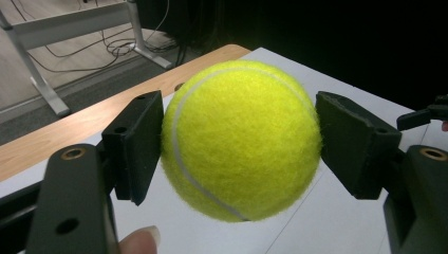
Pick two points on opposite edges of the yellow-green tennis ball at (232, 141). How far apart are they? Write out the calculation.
Real size ≈ 6.8 cm
Endpoints: (162, 141), (320, 141)
Size in the image = 320 - 162 = 158 px
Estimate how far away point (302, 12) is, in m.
1.178
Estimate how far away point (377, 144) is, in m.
0.074
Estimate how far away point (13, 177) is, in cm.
30.0
